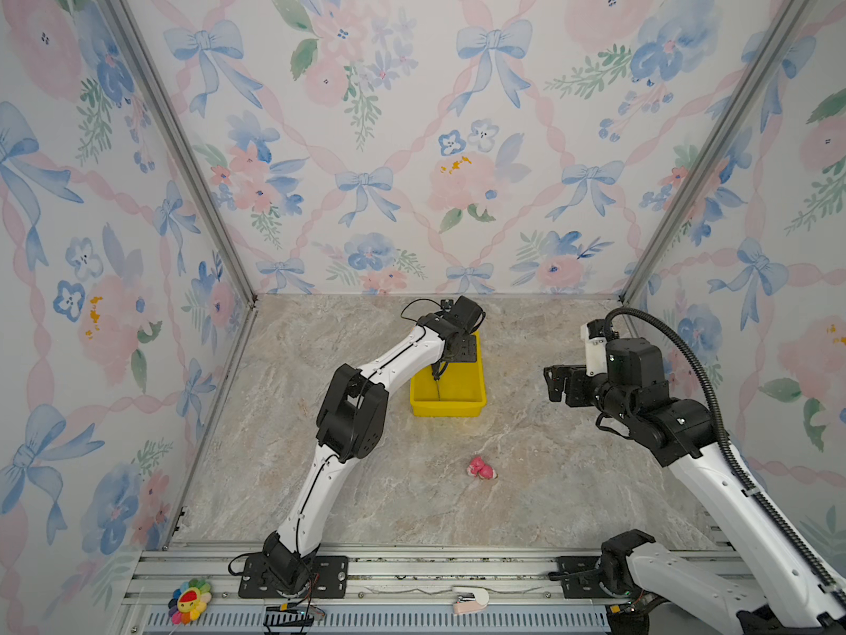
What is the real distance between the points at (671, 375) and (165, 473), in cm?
125.9
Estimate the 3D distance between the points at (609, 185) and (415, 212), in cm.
48.7
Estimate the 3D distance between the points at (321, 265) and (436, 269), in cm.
34.4
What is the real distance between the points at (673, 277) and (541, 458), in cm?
61.0
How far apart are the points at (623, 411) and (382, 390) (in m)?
0.34
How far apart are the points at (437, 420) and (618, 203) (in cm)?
72.4
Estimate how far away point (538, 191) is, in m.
1.00
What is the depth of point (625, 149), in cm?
90.9
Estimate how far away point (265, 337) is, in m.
1.13
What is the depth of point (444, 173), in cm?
95.9
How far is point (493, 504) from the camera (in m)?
0.85
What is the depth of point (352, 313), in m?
1.19
